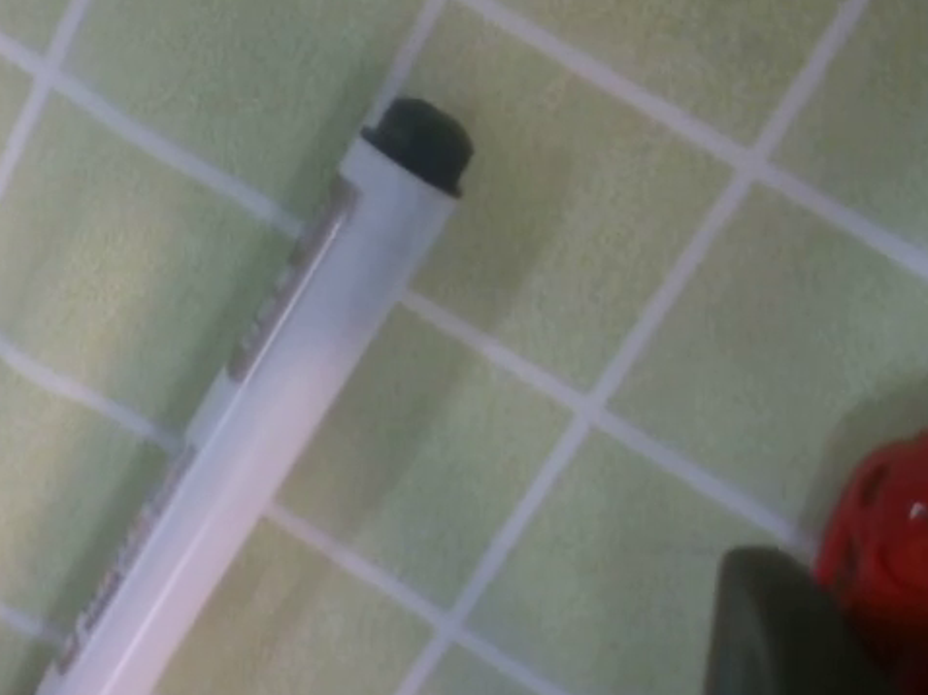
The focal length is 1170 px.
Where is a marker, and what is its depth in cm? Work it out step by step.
Location: (352, 266)
Endpoints: (169, 470), (256, 521)
Apparent size = √((256 − 169)² + (521 − 470)²) = 101 px
Actual size ≈ 1.5 cm
Distance from the camera = focal length × actual size ÷ apparent size = 1170 × 1.5 ÷ 101 = 17.4 cm
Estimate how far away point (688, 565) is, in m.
0.173
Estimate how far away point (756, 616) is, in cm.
9.8
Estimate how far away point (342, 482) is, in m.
0.182
